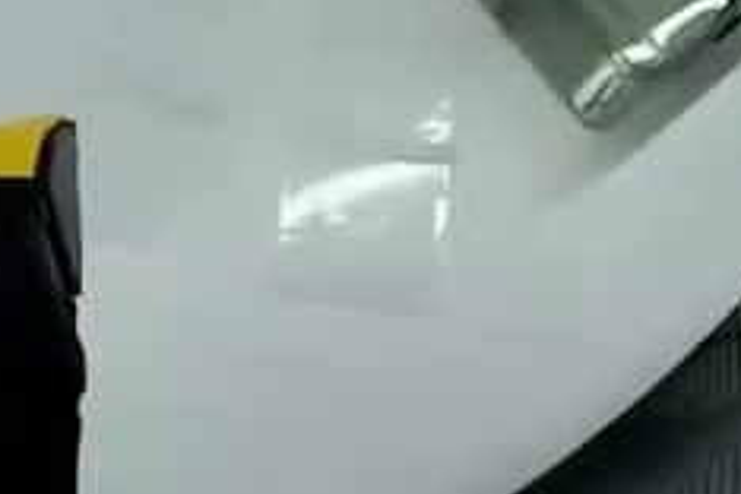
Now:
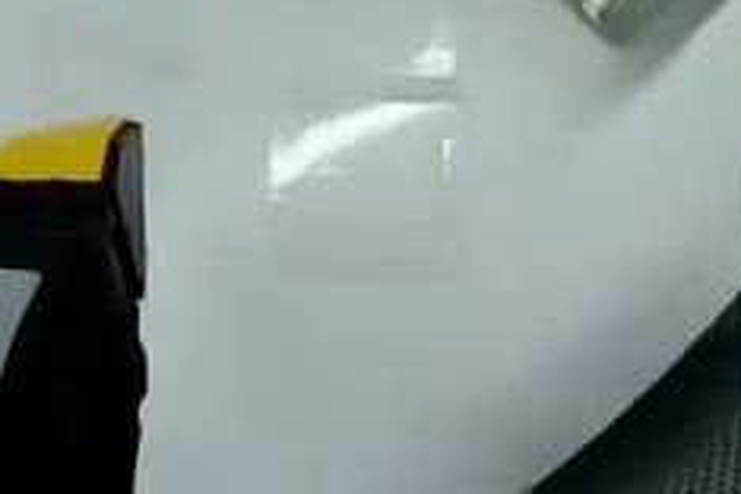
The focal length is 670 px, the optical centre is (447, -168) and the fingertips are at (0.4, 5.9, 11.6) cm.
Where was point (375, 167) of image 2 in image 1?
[376, 218]
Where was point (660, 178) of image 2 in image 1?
[630, 248]
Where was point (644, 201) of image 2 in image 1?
[614, 266]
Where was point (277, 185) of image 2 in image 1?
[285, 226]
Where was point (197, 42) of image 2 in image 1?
[219, 93]
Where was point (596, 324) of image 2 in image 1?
[564, 369]
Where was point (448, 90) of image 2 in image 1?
[444, 156]
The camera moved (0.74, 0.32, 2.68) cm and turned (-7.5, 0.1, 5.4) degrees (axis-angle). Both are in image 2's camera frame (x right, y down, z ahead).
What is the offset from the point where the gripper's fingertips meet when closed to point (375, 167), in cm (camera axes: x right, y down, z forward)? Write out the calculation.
In image 1: (376, 218)
Lens distortion: too large to triangulate
Depth ≈ 16.4 cm
Right of the camera ≈ -1.9 cm
Down from the camera ≈ 9.1 cm
From the fingertips = (right, down, depth) - fingertips = (-1.9, 9.1, 16.4) - (0.4, 5.9, 11.6) = (-2.3, 3.2, 4.8) cm
Would the fingertips close on that exact spot? no
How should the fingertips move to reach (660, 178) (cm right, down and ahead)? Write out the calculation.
In image 1: (630, 248)
Lens distortion: too large to triangulate
Depth ≈ 16.8 cm
Right of the camera ≈ 6.2 cm
Down from the camera ≈ 10.0 cm
From the fingertips = (right, down, depth) - fingertips = (6.2, 10.0, 16.8) - (0.4, 5.9, 11.6) = (5.8, 4.1, 5.2) cm
Would the fingertips close on that exact spot? no
